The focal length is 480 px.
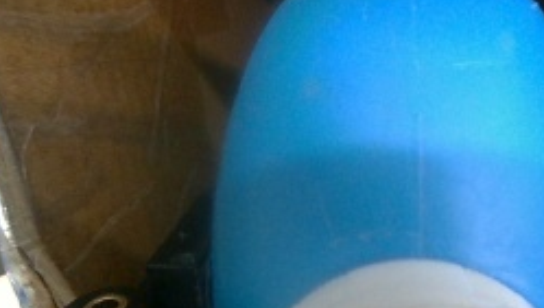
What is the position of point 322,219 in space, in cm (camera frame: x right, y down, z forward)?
(0.8, 1.0, 7.1)

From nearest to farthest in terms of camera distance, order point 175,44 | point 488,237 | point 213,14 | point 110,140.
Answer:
point 488,237, point 110,140, point 175,44, point 213,14

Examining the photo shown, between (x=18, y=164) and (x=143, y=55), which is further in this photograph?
(x=143, y=55)

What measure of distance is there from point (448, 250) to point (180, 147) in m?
0.067

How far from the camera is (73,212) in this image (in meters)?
0.078

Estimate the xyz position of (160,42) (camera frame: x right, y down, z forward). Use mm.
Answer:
(-24, -24, 109)

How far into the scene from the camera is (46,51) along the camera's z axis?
0.249 ft

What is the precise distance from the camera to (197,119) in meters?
0.123

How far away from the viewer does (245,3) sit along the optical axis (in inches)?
6.63

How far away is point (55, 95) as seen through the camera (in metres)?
0.076

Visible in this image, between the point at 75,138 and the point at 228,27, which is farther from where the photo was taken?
the point at 228,27

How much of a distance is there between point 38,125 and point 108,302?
28 mm

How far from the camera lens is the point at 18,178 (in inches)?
2.69

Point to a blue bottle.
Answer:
(407, 138)

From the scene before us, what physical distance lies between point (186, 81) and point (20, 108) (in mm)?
52

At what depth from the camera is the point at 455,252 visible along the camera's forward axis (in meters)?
0.066

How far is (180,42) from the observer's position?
118 mm
